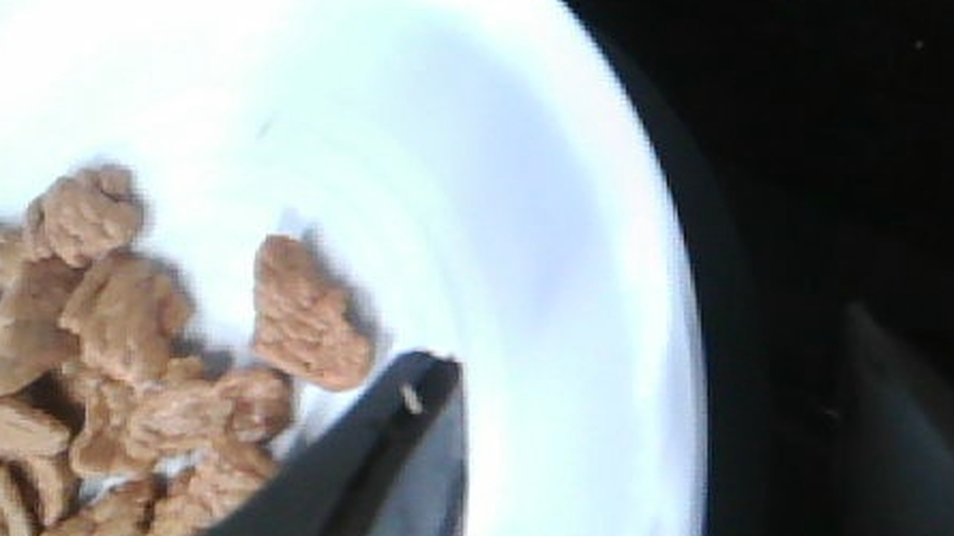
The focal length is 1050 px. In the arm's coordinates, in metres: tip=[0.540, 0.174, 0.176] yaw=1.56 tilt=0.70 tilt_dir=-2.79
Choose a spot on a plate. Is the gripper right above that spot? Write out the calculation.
Plate: at (262, 26)
Where the gripper would land: (701, 424)
Offset right in the image ≈ -0.078 m
Offset up in the image ≈ 0.069 m
Image right, in the arm's axes = (cos(yaw), sin(yaw)) = (cos(1.56), sin(1.56)) = (0.011, 1.000)
Image up, in the arm's axes = (-sin(yaw), cos(yaw)) = (-1.000, 0.011)
Move = offset right × image right + offset up × image up = -0.078 × (0.011, 1.000) + 0.069 × (-1.000, 0.011) = (-0.070, -0.077) m
Goal = tip + move = (0.540, 0.174) + (-0.070, -0.077) = (0.470, 0.097) m
Distance to move = √((-0.070)² + (-0.077)²) = 0.104 m
Lined up (within 0.02 m)? 0.104 ≥ 0.02, so no
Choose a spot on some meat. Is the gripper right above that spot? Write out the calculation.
Meat: at (86, 215)
Where the gripper would land: (701, 424)
Offset right in the image ≈ -0.109 m
Offset up in the image ≈ 0.038 m
Image right, in the arm's axes = (cos(yaw), sin(yaw)) = (cos(1.56), sin(1.56)) = (0.011, 1.000)
Image up, in the arm's axes = (-sin(yaw), cos(yaw)) = (-1.000, 0.011)
Move = offset right × image right + offset up × image up = -0.109 × (0.011, 1.000) + 0.038 × (-1.000, 0.011) = (-0.039, -0.109) m
Goal = tip + move = (0.540, 0.174) + (-0.039, -0.109) = (0.501, 0.065) m
Distance to move = √((-0.039)² + (-0.109)²) = 0.116 m
Lined up (within 0.02 m)? 0.116 ≥ 0.02, so no
